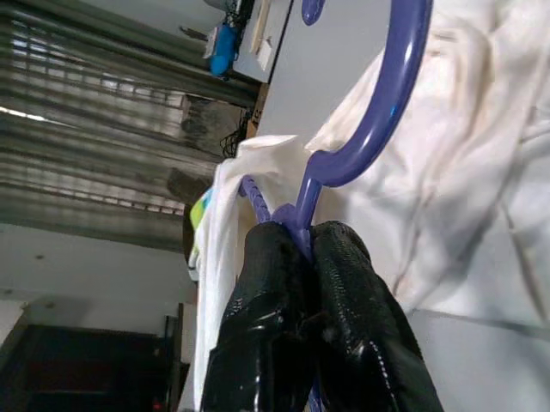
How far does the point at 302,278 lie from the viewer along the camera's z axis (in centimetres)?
7.3

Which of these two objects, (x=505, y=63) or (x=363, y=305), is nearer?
(x=363, y=305)

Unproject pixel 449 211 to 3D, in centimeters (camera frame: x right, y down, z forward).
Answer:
(9.1, 0.4, 17.9)

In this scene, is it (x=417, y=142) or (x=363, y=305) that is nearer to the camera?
(x=363, y=305)

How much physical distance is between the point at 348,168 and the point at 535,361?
13.0cm

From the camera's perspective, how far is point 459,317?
0.554 feet

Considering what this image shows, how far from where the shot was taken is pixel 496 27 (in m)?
0.183

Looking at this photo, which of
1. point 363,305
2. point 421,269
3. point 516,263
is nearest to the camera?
point 363,305

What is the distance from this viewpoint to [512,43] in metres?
0.173

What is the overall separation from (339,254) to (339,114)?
289mm

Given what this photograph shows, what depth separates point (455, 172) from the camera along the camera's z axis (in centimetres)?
18.4

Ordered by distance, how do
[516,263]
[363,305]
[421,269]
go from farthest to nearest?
[421,269]
[516,263]
[363,305]

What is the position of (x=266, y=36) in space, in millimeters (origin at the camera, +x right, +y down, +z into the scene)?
(-21, -404, 824)

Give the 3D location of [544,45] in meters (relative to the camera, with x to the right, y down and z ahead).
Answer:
(0.123, -0.073, 0.158)

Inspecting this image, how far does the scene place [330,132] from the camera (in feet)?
1.159

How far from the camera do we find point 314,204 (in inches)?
3.24

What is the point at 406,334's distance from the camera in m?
0.061

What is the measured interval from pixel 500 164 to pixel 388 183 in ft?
0.224

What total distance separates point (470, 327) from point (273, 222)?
5.08 inches

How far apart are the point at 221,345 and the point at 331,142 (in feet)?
1.003

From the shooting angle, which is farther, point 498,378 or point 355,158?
point 498,378

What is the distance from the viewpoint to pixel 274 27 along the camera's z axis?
0.764 m
